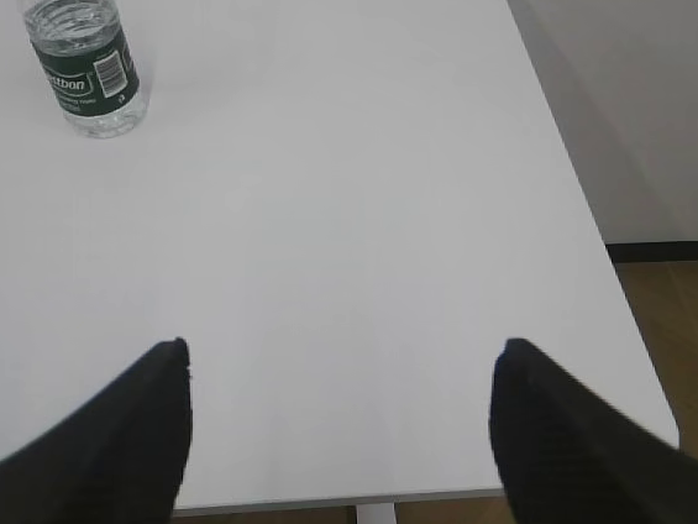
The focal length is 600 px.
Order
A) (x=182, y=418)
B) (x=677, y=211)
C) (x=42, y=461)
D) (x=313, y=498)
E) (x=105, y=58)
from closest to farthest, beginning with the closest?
(x=42, y=461) → (x=182, y=418) → (x=313, y=498) → (x=105, y=58) → (x=677, y=211)

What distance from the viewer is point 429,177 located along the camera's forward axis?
447 mm

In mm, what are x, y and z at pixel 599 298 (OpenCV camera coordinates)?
(160, 23, 391)

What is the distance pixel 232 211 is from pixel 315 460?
180 millimetres

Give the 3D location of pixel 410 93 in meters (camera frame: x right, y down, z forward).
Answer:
(0.052, -0.141, 0.502)

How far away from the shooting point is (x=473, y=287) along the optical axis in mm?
393

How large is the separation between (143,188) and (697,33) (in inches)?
30.52

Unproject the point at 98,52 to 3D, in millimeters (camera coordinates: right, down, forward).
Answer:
(-171, -143, 409)

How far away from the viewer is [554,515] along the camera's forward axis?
0.307ft

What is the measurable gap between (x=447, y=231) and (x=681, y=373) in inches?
39.68

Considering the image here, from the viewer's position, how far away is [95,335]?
1.193ft

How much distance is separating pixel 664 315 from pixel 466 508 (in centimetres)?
60.3

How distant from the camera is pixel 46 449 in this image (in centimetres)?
8.1

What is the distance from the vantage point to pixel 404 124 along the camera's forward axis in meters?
0.480

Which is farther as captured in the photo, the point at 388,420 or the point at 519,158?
the point at 519,158

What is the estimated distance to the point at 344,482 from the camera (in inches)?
12.64

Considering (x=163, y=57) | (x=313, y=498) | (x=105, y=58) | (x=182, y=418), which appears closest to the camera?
(x=182, y=418)

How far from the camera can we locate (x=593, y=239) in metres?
0.418

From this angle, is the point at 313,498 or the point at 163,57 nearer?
the point at 313,498

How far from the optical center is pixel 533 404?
99 millimetres

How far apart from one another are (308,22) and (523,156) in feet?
0.780

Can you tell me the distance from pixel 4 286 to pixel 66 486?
35.8 centimetres
